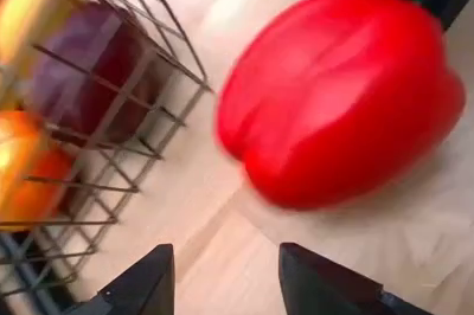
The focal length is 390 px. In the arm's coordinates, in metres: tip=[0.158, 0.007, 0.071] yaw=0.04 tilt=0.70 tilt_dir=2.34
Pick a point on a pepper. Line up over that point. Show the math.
Pepper: at (341, 100)
Where the gripper would land: (300, 260)
Offset right in the image ≈ 0.033 m
Offset up in the image ≈ 0.049 m
Image right, in the arm's axes = (cos(yaw), sin(yaw)) = (cos(0.04), sin(0.04)) = (0.999, 0.040)
Image up, in the arm's axes = (-sin(yaw), cos(yaw)) = (-0.040, 0.999)
Move = offset right × image right + offset up × image up = 0.033 × (0.999, 0.040) + 0.049 × (-0.040, 0.999) = (0.031, 0.050) m
New position = tip + move = (0.158, 0.007) + (0.031, 0.050) = (0.189, 0.057) m
Length of the move = √(0.031² + 0.050²) = 0.059 m
Lined up before the move (within 0.02 m)? 0.059 ≥ 0.02, so no
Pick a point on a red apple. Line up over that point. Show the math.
Red apple: at (98, 40)
Where the gripper would land: (300, 260)
Offset right in the image ≈ -0.090 m
Offset up in the image ≈ 0.118 m
Image right, in the arm's axes = (cos(yaw), sin(yaw)) = (cos(0.04), sin(0.04)) = (0.999, 0.040)
Image up, in the arm's axes = (-sin(yaw), cos(yaw)) = (-0.040, 0.999)
Move = offset right × image right + offset up × image up = -0.090 × (0.999, 0.040) + 0.118 × (-0.040, 0.999) = (-0.095, 0.114) m
New position = tip + move = (0.158, 0.007) + (-0.095, 0.114) = (0.063, 0.121) m
Length of the move = √((-0.095)² + 0.114²) = 0.148 m
Lined up before the move (within 0.02 m)? 0.148 ≥ 0.02, so no
